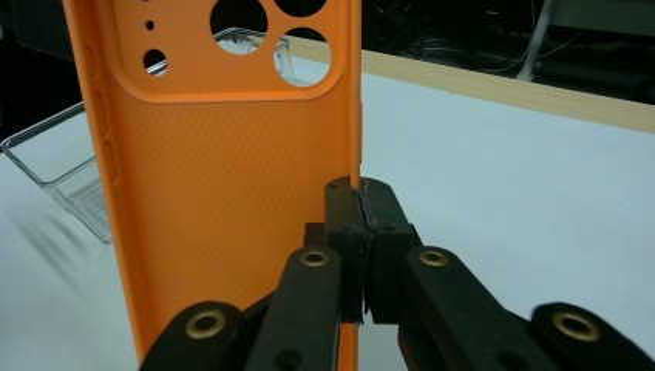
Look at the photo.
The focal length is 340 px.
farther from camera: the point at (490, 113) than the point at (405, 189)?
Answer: Yes.
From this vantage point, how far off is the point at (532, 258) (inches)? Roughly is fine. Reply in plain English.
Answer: The range from the camera to the point at (532, 258) is 9 inches.
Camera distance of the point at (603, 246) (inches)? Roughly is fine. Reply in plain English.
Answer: Measured from the camera, the point at (603, 246) is 9 inches away.
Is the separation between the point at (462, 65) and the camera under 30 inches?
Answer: No.
